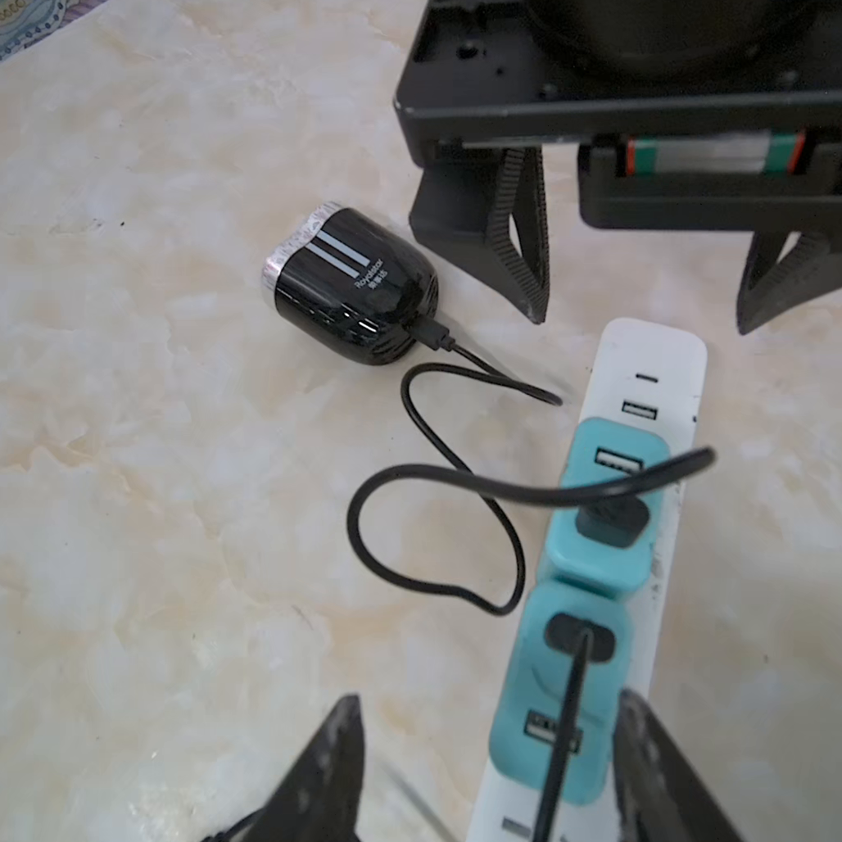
1. Is the white power strip at <649, 367> inside 200 millimeters of the manipulator's finger tips?
Yes
